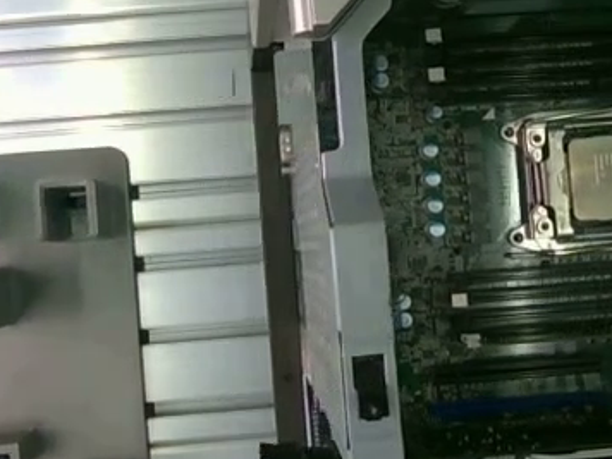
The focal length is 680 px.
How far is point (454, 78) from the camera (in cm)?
35.9
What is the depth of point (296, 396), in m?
0.354
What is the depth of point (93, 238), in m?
0.365
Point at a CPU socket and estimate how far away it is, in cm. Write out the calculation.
Location: (600, 188)
Opposite edges: (594, 111), (605, 248)
Apparent size = √((605 − 594)² + (248 − 111)²) = 137 px
True size ≈ 7.3 cm
Distance from the camera = focal length × true size / apparent size = 680 × 7.3 / 137 = 36.2 cm
